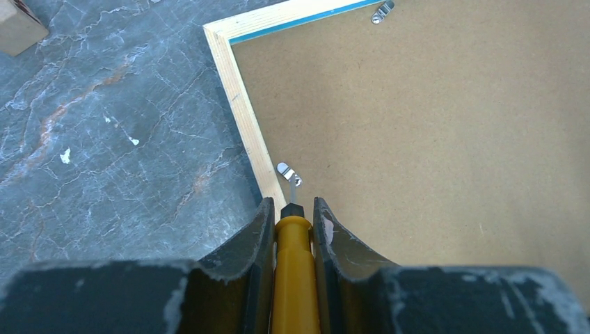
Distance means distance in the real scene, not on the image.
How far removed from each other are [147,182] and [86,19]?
0.418 ft

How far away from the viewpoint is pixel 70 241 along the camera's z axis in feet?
0.693

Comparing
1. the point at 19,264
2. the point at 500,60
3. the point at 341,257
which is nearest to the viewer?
the point at 341,257

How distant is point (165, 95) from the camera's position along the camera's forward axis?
0.223 m

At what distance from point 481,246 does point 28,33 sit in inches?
14.41

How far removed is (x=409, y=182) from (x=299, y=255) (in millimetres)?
159

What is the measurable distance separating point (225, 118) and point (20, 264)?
17.4cm

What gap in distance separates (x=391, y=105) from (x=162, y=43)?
18.1 centimetres

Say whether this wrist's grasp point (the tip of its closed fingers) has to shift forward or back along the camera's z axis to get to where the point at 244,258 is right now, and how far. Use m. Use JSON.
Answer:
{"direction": "back", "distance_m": 0.070}

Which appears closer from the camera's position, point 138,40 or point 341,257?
point 341,257

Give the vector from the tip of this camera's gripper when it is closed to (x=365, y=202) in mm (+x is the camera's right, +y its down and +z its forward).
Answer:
(52, 8, 80)

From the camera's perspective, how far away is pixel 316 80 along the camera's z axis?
0.751 ft

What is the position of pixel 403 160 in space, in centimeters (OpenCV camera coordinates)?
(8.0, -0.6, 23.4)

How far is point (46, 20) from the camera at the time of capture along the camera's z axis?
21.4cm

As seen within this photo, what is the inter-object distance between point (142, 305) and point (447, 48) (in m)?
0.275

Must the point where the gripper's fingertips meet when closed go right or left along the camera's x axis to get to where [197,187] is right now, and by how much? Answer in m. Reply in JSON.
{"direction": "left", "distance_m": 0.074}

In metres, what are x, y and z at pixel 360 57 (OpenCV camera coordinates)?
(0.047, -0.086, 0.234)

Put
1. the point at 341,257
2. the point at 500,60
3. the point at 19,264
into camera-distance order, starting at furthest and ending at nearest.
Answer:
the point at 500,60 → the point at 19,264 → the point at 341,257

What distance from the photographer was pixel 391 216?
232 mm

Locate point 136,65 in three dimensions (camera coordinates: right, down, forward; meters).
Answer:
(-0.121, -0.076, 0.221)

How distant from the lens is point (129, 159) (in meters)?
0.218

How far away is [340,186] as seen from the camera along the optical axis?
0.228 meters

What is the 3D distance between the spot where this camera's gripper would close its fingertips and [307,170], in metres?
0.078

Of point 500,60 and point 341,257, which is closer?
point 341,257

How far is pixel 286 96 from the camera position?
226 millimetres

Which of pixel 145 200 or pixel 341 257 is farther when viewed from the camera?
pixel 145 200

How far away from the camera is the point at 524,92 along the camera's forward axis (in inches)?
9.83
